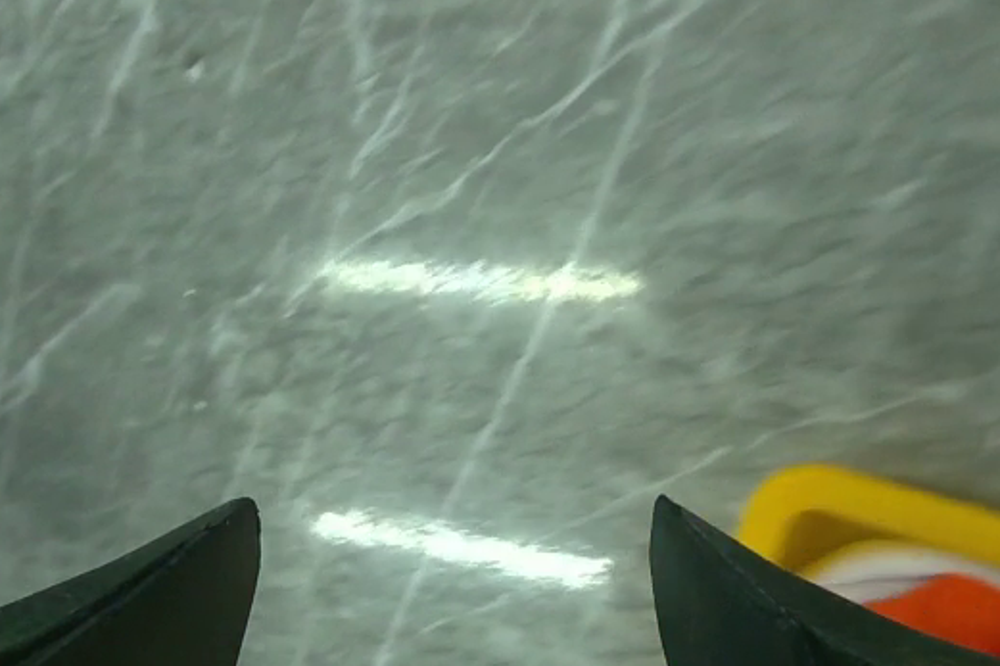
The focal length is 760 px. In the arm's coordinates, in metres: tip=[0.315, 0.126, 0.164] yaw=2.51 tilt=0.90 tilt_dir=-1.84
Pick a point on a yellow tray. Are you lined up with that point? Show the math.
Yellow tray: pixel (810, 511)
Where the gripper would land, going straight down: (630, 457)
Gap right in the picture: about 0.063 m
Gap up in the picture: about -0.007 m
Picture right, in the arm's axes = (cos(yaw), sin(yaw)) = (cos(2.51), sin(2.51)) = (-0.807, 0.590)
Picture up, in the arm's axes = (-sin(yaw), cos(yaw)) = (-0.590, -0.807)
Move = gap right * picture right + gap up * picture up = 0.063 * (-0.807, 0.590) + (-0.007) * (-0.590, -0.807) = (-0.047, 0.043) m
Target = tip + move = (0.315, 0.126) + (-0.047, 0.043) = (0.268, 0.169) m
Length of the move = sqrt((-0.047)^2 + 0.043^2) = 0.064 m
Lined up (within 0.02 m)? 0.064 >= 0.02, so no
